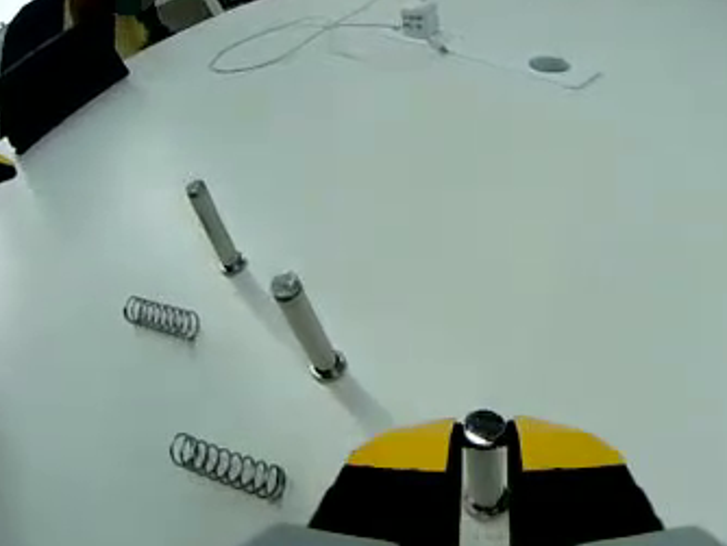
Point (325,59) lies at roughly 47.5 centimeters from the camera.
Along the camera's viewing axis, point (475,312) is 21.2 centimeters out.
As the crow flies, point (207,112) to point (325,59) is 14.5 centimeters.
